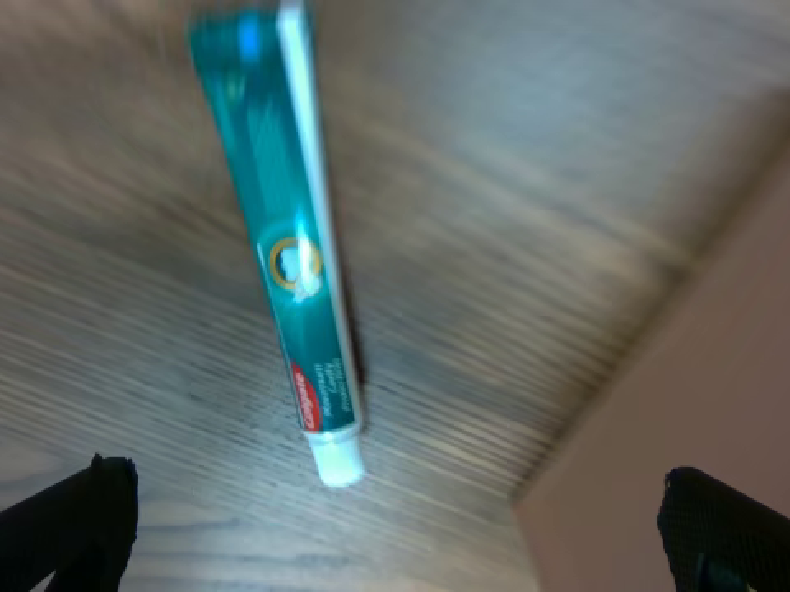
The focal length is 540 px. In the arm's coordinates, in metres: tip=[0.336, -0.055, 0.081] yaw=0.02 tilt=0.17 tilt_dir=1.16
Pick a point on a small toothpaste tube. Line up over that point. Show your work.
Small toothpaste tube: at (249, 43)
Spot straight below the gripper: (382, 319)
Gap right in the image: about -0.034 m
Gap up in the image: about 0.082 m
Image right, in the arm's axes = (cos(yaw), sin(yaw)) = (cos(0.02), sin(0.02)) = (1.000, 0.020)
Image up, in the arm's axes = (-sin(yaw), cos(yaw)) = (-0.020, 1.000)
Move = gap right * image right + gap up * image up = -0.034 * (1.000, 0.020) + 0.082 * (-0.020, 1.000) = (-0.036, 0.081) m
New position = tip + move = (0.336, -0.055) + (-0.036, 0.081) = (0.300, 0.026) m
Length of the move = sqrt((-0.036)^2 + 0.081^2) = 0.089 m
Lined up before the move (within 0.02 m)? 0.089 >= 0.02, so no
